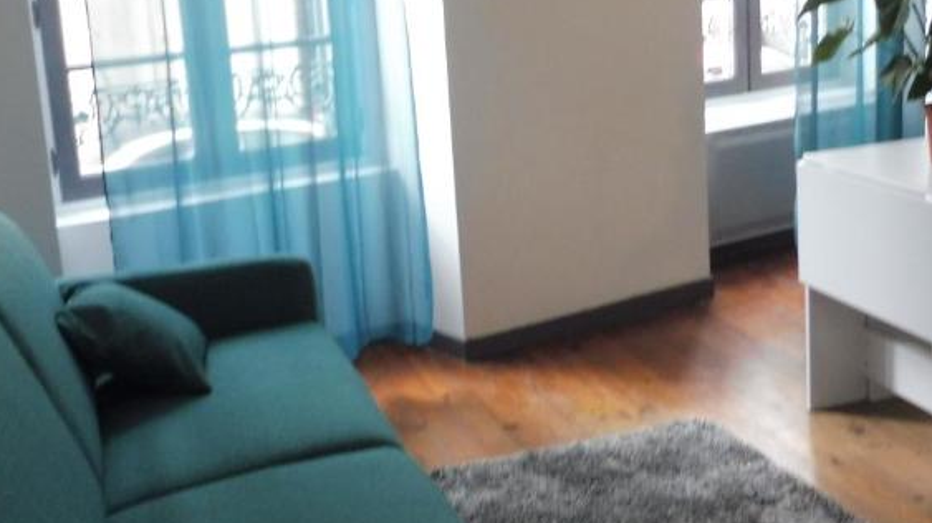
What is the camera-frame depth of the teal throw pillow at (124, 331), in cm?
264.6
